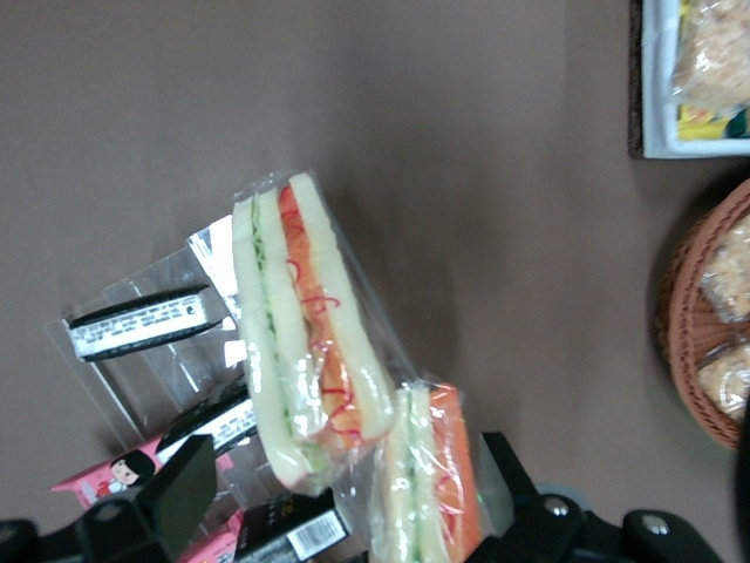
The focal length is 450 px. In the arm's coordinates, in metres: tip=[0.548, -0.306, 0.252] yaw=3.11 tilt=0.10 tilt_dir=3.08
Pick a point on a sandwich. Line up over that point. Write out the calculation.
Sandwich: pixel (321, 389)
Spot straight below the gripper: (350, 424)
Offset right in the picture ≈ -0.010 m
Offset up in the picture ≈ 0.012 m
Picture right, in the arm's axes = (cos(yaw), sin(yaw)) = (cos(3.11), sin(3.11)) = (-1.000, 0.032)
Picture up, in the arm's axes = (-sin(yaw), cos(yaw)) = (-0.032, -1.000)
Move = offset right × picture right + offset up × picture up = -0.010 × (-1.000, 0.032) + 0.012 × (-0.032, -1.000) = (0.010, -0.012) m
Target = tip + move = (0.548, -0.306) + (0.010, -0.012) = (0.558, -0.318) m
Distance to move = √(0.010² + (-0.012)²) = 0.016 m
Lined up before the move (within 0.02 m)? 0.016 < 0.02, so yes
